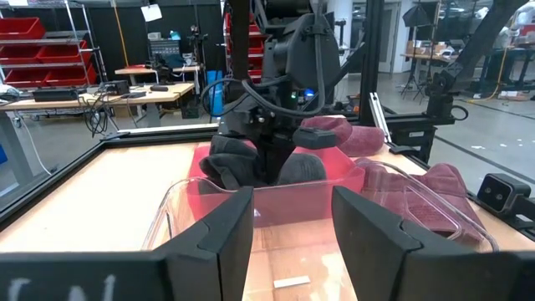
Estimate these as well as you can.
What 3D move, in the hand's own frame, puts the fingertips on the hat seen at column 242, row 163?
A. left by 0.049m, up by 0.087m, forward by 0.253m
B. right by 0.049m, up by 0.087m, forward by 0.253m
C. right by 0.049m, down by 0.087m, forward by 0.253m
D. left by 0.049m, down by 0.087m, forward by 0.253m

D.

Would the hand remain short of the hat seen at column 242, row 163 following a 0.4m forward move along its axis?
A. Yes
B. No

B.

